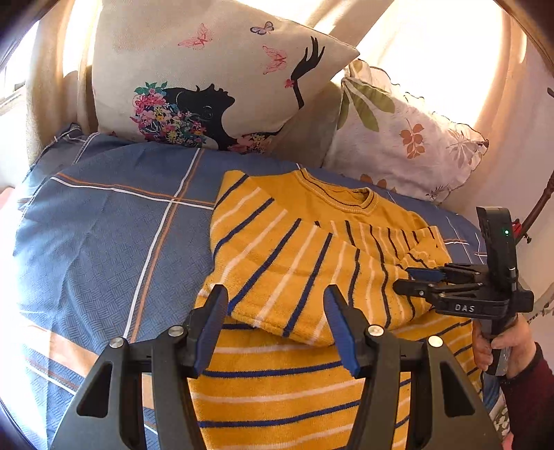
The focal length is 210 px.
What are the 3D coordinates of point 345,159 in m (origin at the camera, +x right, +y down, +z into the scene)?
(0.146, -0.153, 0.409)

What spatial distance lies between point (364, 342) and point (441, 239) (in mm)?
380

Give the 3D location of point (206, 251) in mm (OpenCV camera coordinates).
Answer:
(-69, 19, 204)

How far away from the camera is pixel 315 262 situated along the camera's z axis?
20.7cm

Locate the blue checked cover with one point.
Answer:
(104, 242)

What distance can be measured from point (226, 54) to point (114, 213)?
0.750ft

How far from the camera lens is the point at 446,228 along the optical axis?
413mm

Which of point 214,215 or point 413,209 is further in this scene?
point 413,209

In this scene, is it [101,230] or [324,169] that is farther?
[324,169]

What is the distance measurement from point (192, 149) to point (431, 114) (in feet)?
1.69

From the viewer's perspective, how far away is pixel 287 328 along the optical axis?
0.471 ft

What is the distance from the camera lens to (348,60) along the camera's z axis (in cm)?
21.1

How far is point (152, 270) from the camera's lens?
17.2cm

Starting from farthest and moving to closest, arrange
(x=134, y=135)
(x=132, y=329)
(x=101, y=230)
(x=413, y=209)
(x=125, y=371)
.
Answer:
(x=413, y=209) → (x=134, y=135) → (x=101, y=230) → (x=132, y=329) → (x=125, y=371)

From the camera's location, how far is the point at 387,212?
0.33 meters

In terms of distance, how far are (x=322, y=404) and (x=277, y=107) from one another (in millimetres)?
351

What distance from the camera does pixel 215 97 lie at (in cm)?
23.3

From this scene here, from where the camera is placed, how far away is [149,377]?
10.8 cm
